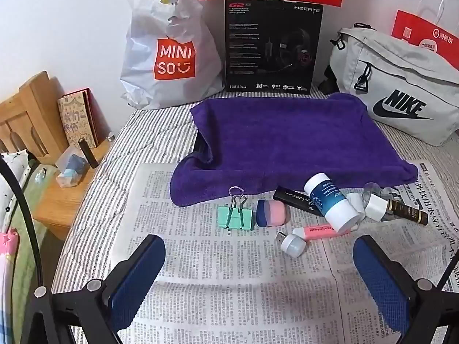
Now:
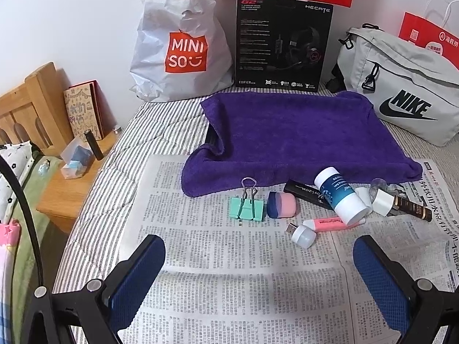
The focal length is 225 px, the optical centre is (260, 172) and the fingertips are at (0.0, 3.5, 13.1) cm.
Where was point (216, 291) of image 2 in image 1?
[204, 302]
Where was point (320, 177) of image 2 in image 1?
[310, 184]
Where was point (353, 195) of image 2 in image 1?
[344, 202]
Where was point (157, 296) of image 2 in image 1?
[147, 306]
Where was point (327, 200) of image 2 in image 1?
[318, 207]
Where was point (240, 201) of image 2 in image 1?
[228, 210]
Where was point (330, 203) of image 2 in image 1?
[320, 210]
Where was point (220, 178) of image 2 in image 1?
[208, 187]
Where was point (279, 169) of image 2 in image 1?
[268, 176]
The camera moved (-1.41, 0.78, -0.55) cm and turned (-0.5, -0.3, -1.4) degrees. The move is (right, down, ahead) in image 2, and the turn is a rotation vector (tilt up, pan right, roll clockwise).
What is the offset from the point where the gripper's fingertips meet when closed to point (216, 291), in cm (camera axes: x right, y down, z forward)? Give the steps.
Match in image 1: (204, 302)
Lens distortion: too large to triangulate
Estimated depth ≈ 20.8 cm
Right of the camera ≈ -4.6 cm
Down from the camera ≈ 12.5 cm
Offset = (right, down, depth) − fingertips = (-4.6, 12.5, 20.8) − (0.0, 3.5, 13.1) = (-4.6, 9.0, 7.7) cm
Between the fingers? no
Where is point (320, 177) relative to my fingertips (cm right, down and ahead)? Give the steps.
Match in image 1: (310, 184)
Lens distortion: small
Without the rotation = (310, 184) rotated by (0.5, 0.3, 1.4) degrees = (311, 183)
Disparity in x = 311 − 320 = -9 px, too small to triangulate
Estimated depth ≈ 28.5 cm
Right of the camera ≈ 7.8 cm
Down from the camera ≈ 0.6 cm
Offset = (right, down, depth) − fingertips = (7.8, 0.6, 28.5) − (0.0, 3.5, 13.1) = (7.8, -2.9, 15.4) cm
Between the fingers? no
